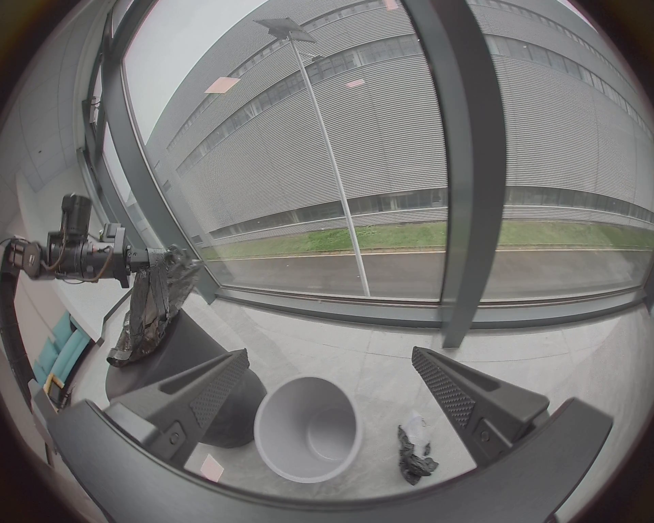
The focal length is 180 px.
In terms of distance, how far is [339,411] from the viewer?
435 millimetres

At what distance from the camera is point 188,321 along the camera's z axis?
0.358 metres

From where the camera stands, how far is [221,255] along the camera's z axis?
0.954 m

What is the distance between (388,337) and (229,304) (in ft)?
3.322

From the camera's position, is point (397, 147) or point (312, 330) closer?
point (397, 147)

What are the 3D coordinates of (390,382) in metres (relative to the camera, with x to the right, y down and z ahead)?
(0.201, 0.382, 0.475)

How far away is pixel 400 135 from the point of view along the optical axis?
0.345 metres

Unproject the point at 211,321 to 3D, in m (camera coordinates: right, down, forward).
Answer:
(-0.757, 0.386, 0.996)

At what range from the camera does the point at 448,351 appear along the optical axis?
0.482 metres

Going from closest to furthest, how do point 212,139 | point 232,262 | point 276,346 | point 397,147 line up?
point 397,147, point 212,139, point 276,346, point 232,262

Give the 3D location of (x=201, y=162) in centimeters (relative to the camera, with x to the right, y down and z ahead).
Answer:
(-53.4, -42.5, 58.9)

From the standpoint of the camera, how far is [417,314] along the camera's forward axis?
1.950 ft

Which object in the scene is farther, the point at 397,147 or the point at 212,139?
the point at 212,139

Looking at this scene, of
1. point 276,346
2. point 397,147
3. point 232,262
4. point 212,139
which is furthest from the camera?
point 232,262

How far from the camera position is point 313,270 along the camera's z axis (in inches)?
29.40

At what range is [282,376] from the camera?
0.595 m

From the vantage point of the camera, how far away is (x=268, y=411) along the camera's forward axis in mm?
317

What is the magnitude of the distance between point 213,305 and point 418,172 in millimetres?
1410

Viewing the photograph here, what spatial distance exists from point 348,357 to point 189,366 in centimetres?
50.0

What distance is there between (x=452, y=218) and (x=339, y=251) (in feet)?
1.245

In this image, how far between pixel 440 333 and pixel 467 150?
57.8cm

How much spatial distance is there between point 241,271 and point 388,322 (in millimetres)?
834

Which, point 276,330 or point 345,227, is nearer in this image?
point 345,227
